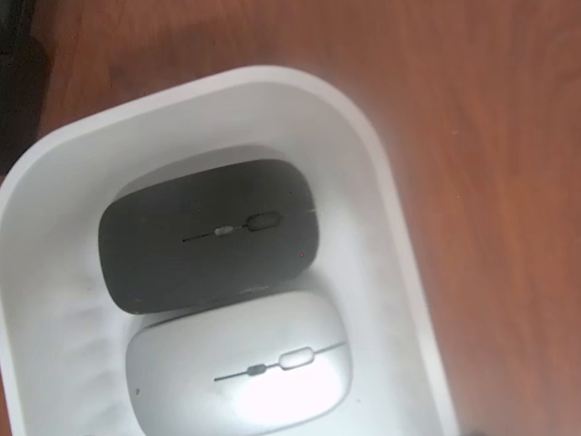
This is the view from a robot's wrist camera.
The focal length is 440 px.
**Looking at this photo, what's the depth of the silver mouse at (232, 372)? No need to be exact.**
about 198 mm

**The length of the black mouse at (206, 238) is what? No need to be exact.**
about 108 mm

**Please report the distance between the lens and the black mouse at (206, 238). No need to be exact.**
about 205 mm

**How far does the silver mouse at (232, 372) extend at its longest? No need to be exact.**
about 106 mm

